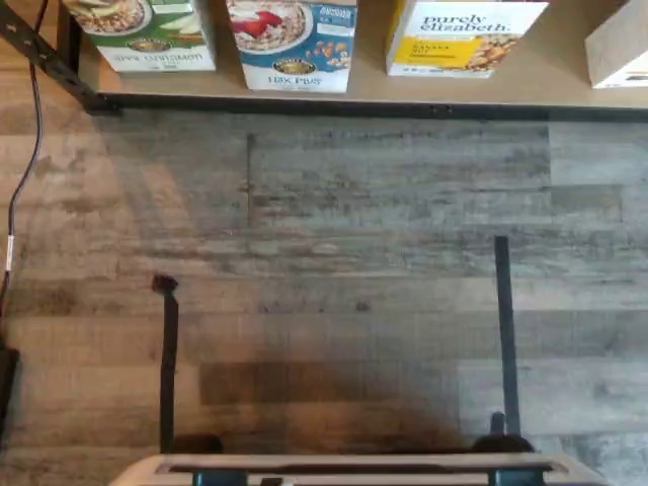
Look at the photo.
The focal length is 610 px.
Let me check the distance from point (473, 395) to point (253, 36). In inches, please. Answer: 21.1 in.
I'd like the distance from the camera to point (280, 226). In inches, please. Answer: 33.1 in.
What's the depth of point (474, 261) in this frame, in inches? Answer: 33.2 in.
Could you figure out which of point (320, 30) and point (77, 98) is farther away? Answer: Point (77, 98).
